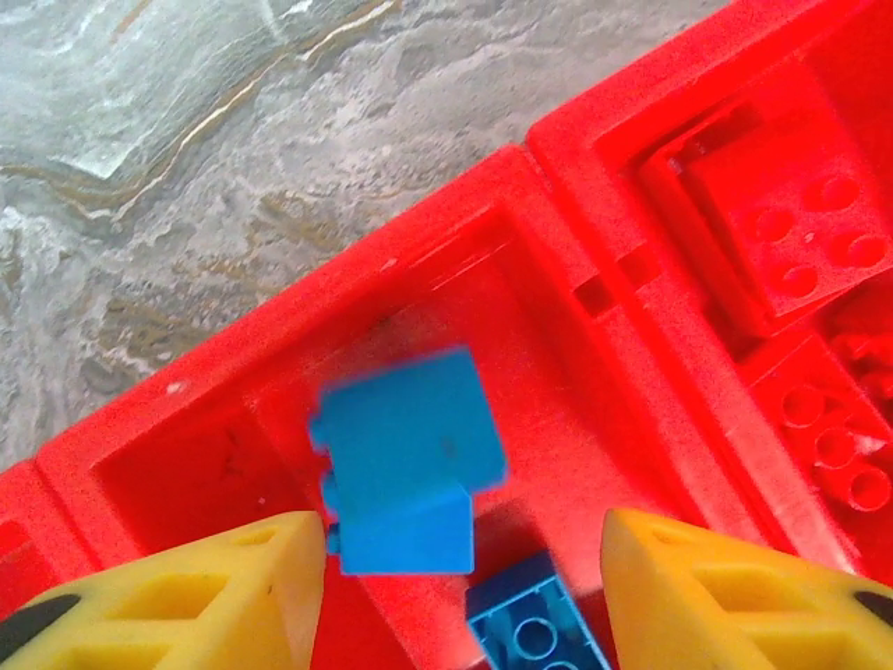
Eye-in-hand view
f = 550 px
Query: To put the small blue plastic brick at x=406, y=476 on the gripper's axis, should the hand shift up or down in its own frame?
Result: down
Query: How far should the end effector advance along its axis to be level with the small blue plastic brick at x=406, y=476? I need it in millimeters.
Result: 49
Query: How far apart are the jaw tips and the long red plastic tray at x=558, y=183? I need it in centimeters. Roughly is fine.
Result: 7
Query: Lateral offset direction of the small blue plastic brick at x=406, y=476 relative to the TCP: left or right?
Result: left
